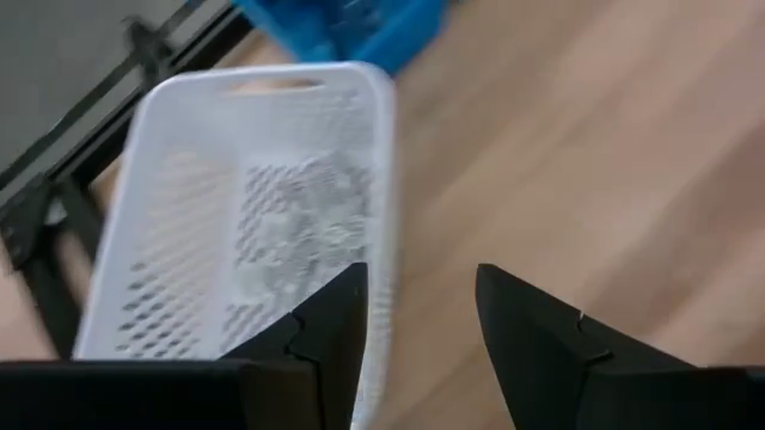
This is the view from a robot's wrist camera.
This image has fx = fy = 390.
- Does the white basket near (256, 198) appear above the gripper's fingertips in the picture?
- yes
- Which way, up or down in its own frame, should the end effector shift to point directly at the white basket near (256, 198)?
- down
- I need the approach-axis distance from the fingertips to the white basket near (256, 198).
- approx. 174 mm
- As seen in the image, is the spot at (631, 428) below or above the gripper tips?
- below
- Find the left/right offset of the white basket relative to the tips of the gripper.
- left by 105 mm
